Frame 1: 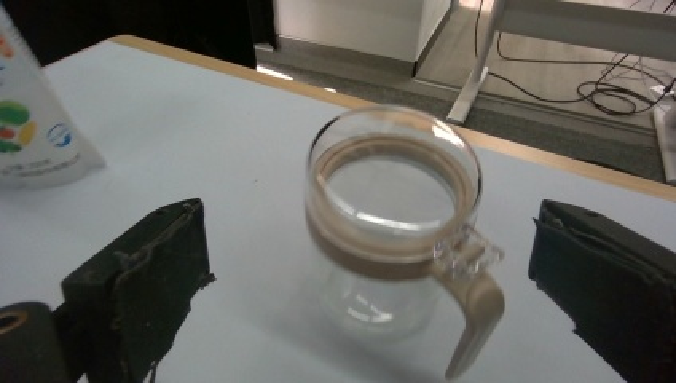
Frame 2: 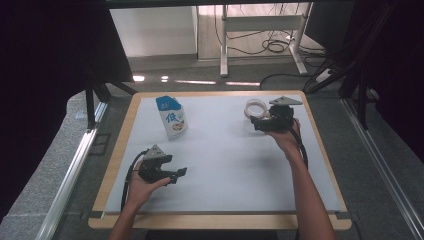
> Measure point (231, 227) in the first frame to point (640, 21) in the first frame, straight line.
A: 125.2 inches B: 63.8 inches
B: 63.8 inches
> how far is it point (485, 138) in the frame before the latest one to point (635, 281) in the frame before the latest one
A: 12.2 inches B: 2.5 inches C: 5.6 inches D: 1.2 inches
A: 12.2 inches
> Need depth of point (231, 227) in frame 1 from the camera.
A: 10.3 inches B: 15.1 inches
A: 10.3 inches
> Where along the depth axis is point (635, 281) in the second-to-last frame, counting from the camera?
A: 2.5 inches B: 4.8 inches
A: 2.5 inches
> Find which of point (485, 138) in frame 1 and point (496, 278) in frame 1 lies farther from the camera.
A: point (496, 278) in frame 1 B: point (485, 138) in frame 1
B: point (485, 138) in frame 1
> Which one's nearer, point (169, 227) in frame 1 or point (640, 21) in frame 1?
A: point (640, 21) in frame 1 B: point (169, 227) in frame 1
B: point (169, 227) in frame 1
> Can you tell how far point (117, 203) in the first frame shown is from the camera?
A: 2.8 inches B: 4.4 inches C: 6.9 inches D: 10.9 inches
D: 10.9 inches
